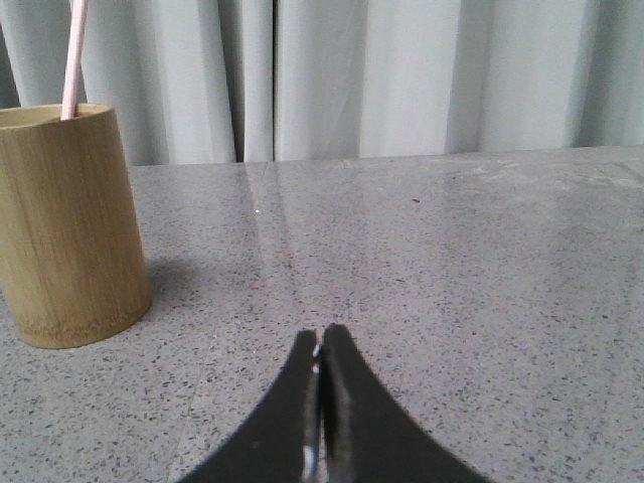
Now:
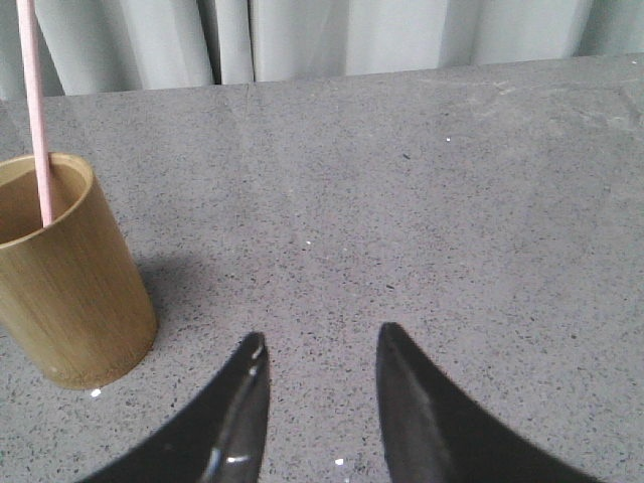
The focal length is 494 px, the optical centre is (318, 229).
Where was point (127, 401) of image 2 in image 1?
[104, 358]
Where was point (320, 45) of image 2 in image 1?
[335, 132]
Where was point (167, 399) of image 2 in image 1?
[149, 357]
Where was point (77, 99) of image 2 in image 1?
hidden
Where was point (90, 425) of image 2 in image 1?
[58, 375]
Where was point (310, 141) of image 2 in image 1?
[322, 192]
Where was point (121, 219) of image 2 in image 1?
hidden
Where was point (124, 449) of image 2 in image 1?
[91, 395]
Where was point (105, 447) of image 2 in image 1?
[70, 393]
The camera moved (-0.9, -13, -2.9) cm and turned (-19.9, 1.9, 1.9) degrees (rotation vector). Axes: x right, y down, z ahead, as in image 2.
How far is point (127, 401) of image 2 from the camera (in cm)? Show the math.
Match in image 1: (104, 358)
Lens distortion: small
Without the rotation = (104, 358) rotated by (19.9, -1.9, -1.9) degrees = (93, 191)
Shift in y = 191 - 401 = -210 px
Pixels from centre = 191 - 229 = -38 px
Depth = (focal length * move down - pixels from centre * move ahead) / shift = (494 * (-13) - (-38) * (-2.9)) / (-210) = (-6422 - 110.2) / (-210) = -6532.2 / (-210) = 31.1 cm
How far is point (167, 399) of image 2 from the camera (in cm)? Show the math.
Match in image 1: (149, 357)
Lens distortion: small
Without the rotation = (149, 357) rotated by (19.9, -1.9, -1.9) degrees = (137, 189)
Shift in y = 189 - 399 = -210 px
Pixels from centre = 189 - 229 = -40 px
Depth = (focal length * move down - pixels from centre * move ahead) / shift = (494 * (-13) - (-40) * (-2.9)) / (-210) = (-6422 - 116) / (-210) = -6538 / (-210) = 31.1 cm
